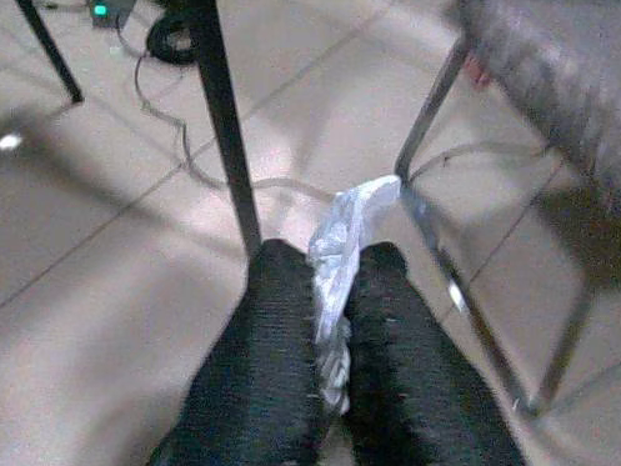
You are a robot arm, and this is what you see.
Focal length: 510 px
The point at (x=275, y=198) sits 87.6 cm from the camera.
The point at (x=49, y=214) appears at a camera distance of 86.1 cm.
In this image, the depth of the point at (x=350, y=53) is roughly 106.2 cm.
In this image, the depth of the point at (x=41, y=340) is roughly 74.9 cm.
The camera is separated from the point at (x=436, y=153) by 92.7 cm.
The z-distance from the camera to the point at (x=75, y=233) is 84.3 cm.
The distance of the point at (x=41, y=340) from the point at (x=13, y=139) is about 43.3 cm.
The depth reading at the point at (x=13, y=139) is 94.9 cm.
